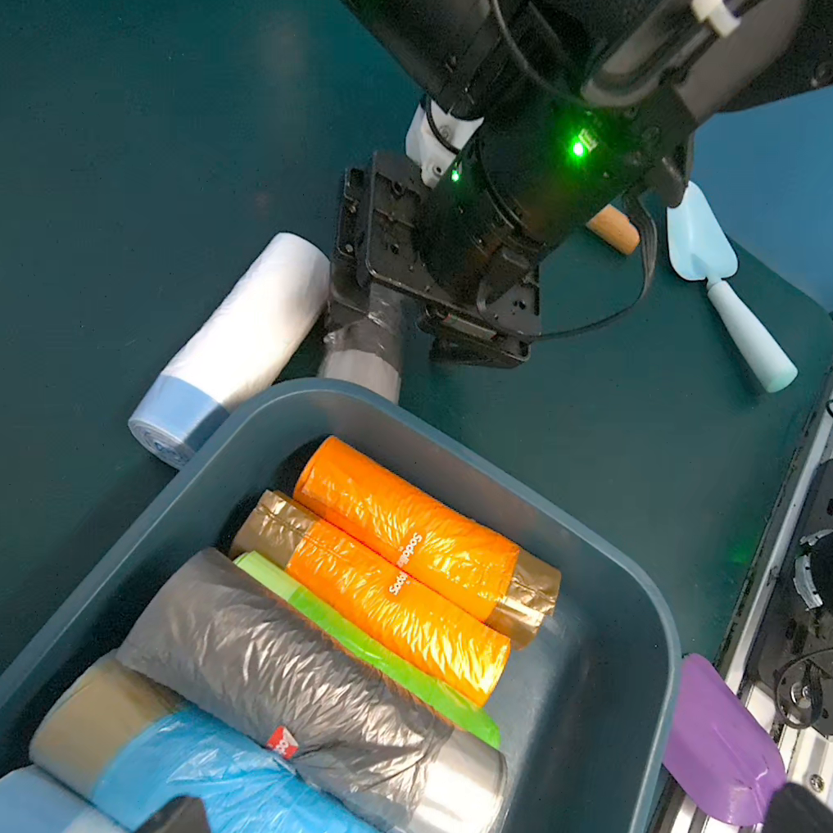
1. After a pan to centre the grey roll near x=221, y=642 that stops halfway, on which side of centre does the grey roll near x=221, y=642 remain, right or left?
[A] left [B] right
A
2. Was the camera aimed too far right to have the white roll near x=254, y=332 centred?
[A] yes [B] no
A
3. Should a hand pushing the white roll near x=254, y=332 toward the gripper rest on its left side, camera's view?
[A] no [B] yes
B
